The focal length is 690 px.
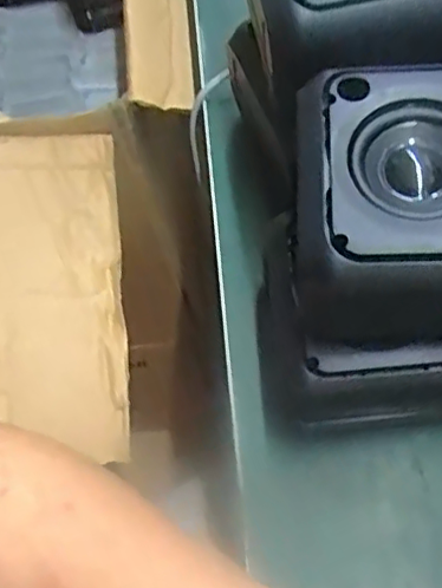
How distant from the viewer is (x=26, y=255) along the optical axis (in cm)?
39.8

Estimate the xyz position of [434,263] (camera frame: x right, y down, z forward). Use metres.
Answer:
(0.067, -0.009, 0.213)

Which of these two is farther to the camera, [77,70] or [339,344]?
[77,70]

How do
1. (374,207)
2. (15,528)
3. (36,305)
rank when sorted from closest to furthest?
(374,207) → (15,528) → (36,305)

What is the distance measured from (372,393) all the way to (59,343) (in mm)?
193

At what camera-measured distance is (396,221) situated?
21.8cm

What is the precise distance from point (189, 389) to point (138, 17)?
0.488m

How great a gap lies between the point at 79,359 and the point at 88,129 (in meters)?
0.140

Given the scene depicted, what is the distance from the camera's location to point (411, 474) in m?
0.290

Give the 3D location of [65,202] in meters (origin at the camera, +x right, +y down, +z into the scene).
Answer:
(-0.088, -0.051, 0.414)

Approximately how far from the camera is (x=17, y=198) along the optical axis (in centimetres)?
41.5

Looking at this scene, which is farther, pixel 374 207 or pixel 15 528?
pixel 15 528

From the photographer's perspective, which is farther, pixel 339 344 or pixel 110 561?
pixel 339 344

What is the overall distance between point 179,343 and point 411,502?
52.1 centimetres

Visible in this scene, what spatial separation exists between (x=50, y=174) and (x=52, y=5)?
19.01 inches

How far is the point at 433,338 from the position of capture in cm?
25.5

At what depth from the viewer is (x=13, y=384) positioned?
382mm

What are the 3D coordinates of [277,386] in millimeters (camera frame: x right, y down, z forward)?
(25, 41, 303)

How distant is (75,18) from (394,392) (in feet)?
2.354

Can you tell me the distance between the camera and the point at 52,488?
261 mm

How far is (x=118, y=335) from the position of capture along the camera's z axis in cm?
40.1

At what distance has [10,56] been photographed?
2.610 ft

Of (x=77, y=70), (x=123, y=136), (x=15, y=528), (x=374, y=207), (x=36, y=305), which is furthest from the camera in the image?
(x=77, y=70)
